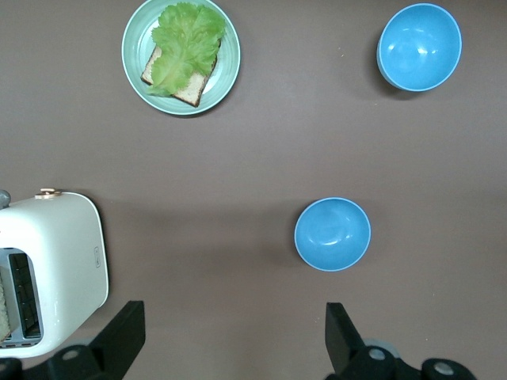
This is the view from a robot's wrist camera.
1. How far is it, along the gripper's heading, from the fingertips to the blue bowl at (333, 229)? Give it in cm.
41.6 cm
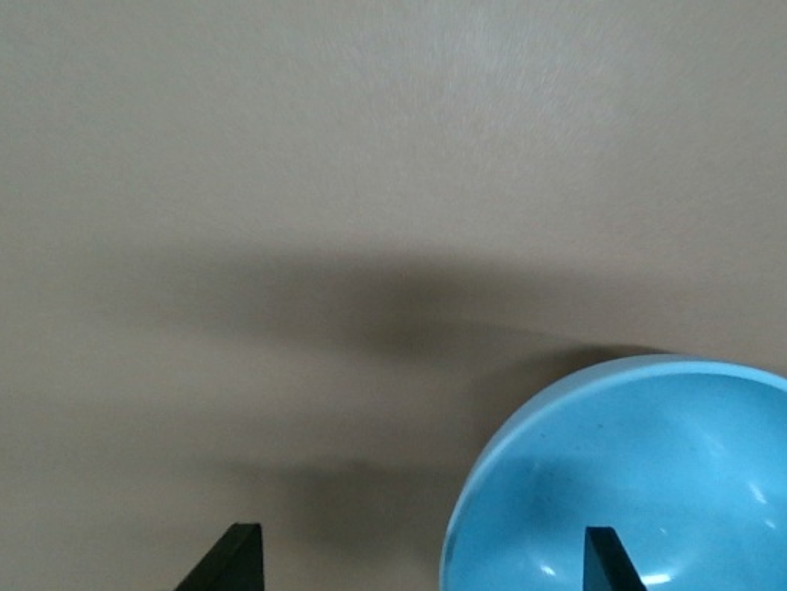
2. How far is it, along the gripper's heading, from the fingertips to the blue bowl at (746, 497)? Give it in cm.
4.1 cm
